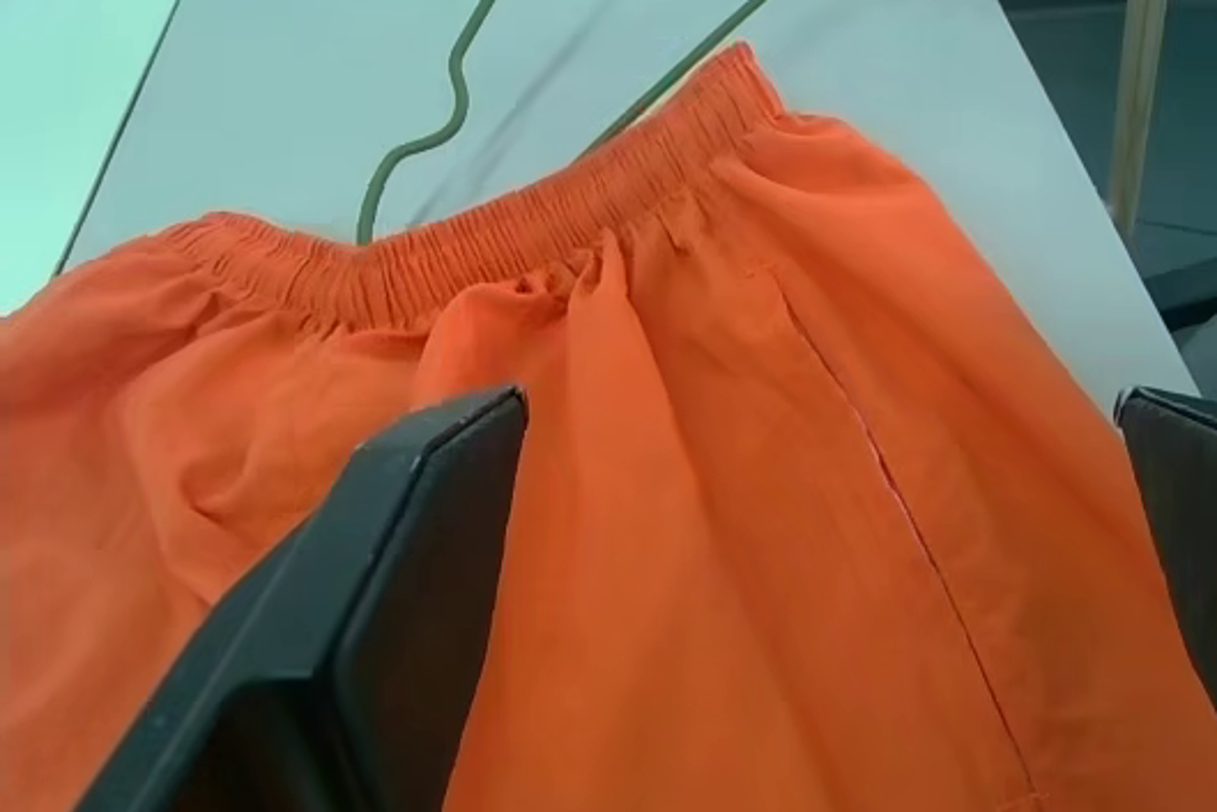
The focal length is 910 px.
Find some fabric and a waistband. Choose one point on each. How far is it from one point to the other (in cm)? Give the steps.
Fabric: at (836, 613), depth ≈ 19.6 cm
Waistband: at (385, 284), depth ≈ 28.1 cm
Difference across the image ≈ 15.3 cm
Depth difference = 28.1 − 19.6 = 8.5 cm
Straight-line distance = √(difference across the image² + depth difference²) = √(15.3² + 8.5²) = 17.5 cm
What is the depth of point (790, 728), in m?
0.185
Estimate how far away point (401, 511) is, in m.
0.071
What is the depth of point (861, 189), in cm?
25.0
